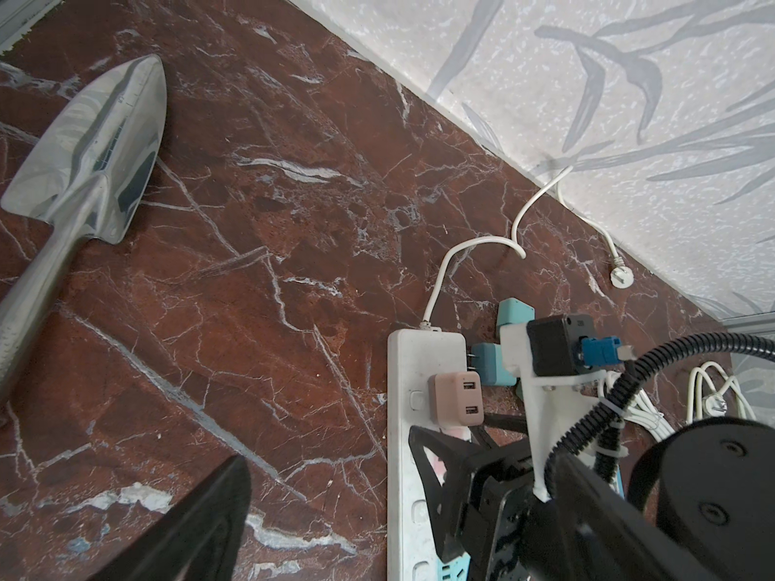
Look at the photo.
**Which horizontal and vertical shift centers the end effector on the shiny metal trowel at (76, 186)? Give it in m.**
That's 0.235 m to the left and 0.043 m up.

**How far does the arm still need to advance before the fingertips are even with the shiny metal trowel at (76, 186)? Give it in m.**
The shiny metal trowel at (76, 186): 0.179 m.

